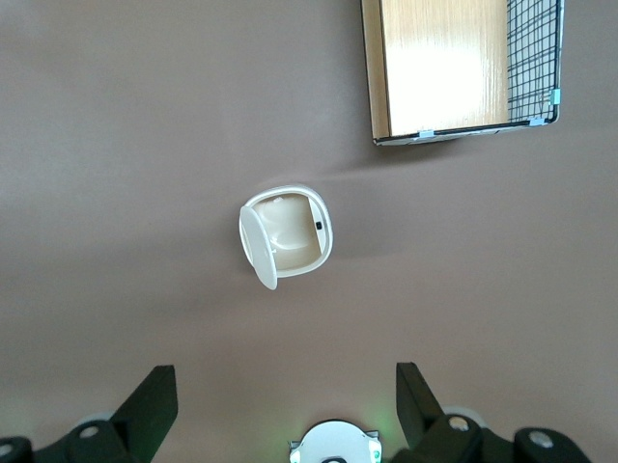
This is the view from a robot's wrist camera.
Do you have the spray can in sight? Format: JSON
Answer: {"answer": false}
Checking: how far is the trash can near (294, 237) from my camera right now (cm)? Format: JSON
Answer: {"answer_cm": 66.3}
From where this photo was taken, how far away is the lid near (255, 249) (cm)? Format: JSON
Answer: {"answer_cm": 55.2}
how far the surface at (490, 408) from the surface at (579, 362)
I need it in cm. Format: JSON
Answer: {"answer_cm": 20.1}
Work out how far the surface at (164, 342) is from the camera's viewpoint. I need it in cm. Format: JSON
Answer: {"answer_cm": 73.6}
